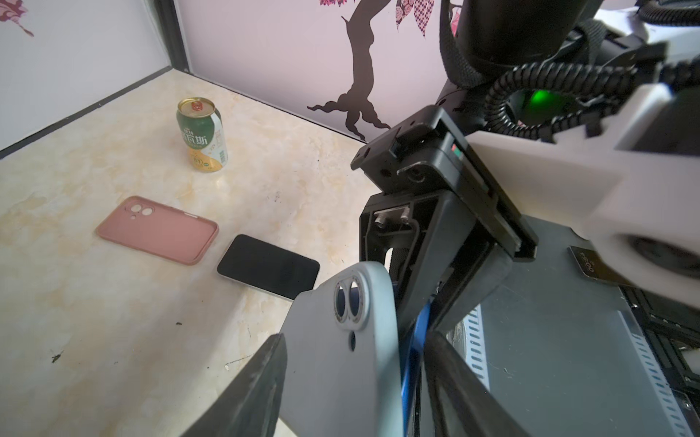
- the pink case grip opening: 79 mm
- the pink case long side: 157 mm
